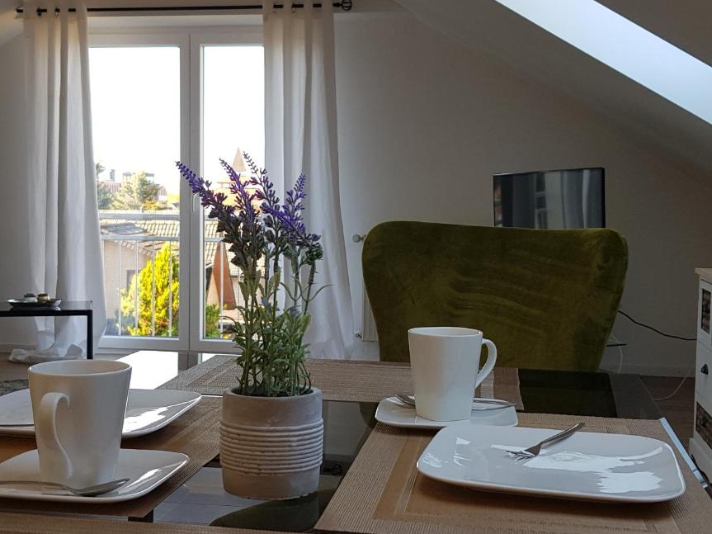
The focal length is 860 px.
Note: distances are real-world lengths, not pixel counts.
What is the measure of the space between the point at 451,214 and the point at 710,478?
2548 millimetres

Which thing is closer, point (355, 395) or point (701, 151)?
point (355, 395)

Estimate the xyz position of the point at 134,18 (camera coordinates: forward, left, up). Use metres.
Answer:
(5.19, 1.34, 1.51)

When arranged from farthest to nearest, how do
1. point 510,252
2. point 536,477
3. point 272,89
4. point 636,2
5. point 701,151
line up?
point 272,89 > point 701,151 > point 636,2 > point 510,252 > point 536,477

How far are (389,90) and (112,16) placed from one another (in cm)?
175

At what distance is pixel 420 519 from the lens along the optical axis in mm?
773

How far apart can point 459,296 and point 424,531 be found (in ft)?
4.42

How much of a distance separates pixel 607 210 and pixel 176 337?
2.81 m

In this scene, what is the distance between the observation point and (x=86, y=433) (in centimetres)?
79

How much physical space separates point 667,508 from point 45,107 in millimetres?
5106

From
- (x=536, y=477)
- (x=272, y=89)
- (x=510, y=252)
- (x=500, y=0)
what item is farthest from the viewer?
(x=272, y=89)

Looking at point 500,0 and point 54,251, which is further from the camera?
point 54,251

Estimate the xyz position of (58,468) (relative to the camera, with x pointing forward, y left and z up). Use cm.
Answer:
(80, 28, -19)

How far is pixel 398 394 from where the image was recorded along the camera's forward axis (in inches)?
48.8

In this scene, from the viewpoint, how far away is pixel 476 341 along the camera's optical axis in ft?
3.53

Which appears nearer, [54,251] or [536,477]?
[536,477]

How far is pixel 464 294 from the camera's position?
207cm

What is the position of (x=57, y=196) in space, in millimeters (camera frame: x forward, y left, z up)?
(5217, 1822, 428)

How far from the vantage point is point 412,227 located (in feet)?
6.94

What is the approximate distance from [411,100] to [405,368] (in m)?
3.86

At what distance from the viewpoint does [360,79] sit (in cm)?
525

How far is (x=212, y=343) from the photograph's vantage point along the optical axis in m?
5.49

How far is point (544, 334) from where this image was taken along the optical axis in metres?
1.97
